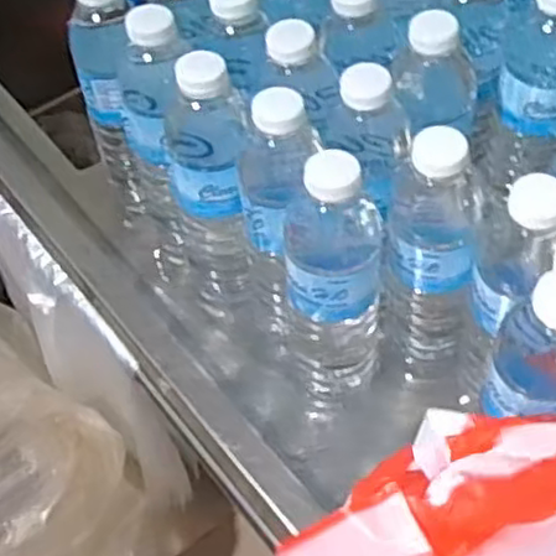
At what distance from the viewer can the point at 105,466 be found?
1.161 m

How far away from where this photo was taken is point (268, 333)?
0.640 meters

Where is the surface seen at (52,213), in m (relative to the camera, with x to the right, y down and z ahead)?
(-0.189, -0.054, 0.712)

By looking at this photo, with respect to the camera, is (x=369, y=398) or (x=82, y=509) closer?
(x=369, y=398)

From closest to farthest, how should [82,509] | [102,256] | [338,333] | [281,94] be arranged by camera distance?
[281,94] < [338,333] < [102,256] < [82,509]

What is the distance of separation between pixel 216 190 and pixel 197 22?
0.124 m

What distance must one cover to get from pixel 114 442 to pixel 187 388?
61.4 centimetres

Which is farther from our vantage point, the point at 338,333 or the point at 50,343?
the point at 50,343

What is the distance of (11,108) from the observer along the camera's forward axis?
2.676 feet

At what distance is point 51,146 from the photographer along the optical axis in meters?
0.779

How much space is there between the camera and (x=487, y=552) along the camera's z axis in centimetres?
28.5

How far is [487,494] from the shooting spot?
0.979 ft

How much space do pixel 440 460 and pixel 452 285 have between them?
21.0 centimetres

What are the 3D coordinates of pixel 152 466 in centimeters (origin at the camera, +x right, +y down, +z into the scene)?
(-18.1, 27.3, 121.9)

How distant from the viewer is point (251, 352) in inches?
24.98

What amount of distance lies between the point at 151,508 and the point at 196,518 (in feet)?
0.433

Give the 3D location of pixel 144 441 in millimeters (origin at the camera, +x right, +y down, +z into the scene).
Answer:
(-192, 236, 1211)

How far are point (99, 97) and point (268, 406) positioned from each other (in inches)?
10.29

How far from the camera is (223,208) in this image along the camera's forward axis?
56.8 centimetres

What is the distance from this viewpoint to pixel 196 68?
514 mm

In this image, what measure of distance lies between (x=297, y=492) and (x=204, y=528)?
2.693ft

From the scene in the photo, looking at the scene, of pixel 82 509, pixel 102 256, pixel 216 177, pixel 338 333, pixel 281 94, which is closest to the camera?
pixel 281 94
